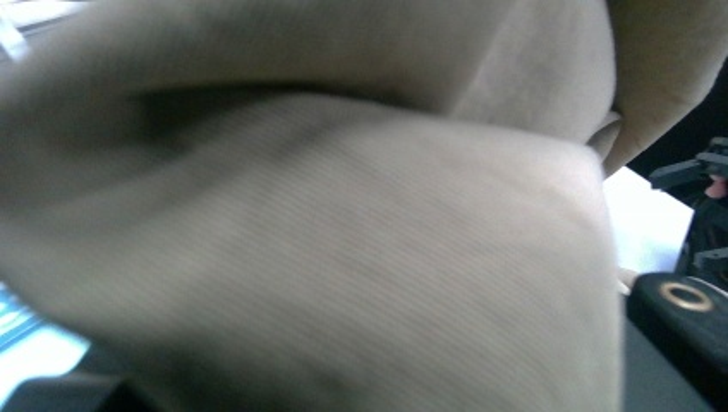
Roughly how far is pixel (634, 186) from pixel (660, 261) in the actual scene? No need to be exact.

12 cm

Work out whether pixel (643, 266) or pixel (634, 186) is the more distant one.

pixel (634, 186)

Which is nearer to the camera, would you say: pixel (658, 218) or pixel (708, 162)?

pixel (708, 162)

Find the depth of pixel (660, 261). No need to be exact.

44 cm

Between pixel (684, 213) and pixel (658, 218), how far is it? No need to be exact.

5 cm

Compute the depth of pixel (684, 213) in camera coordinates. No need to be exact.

50 cm

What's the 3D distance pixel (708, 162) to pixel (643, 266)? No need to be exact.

13 cm

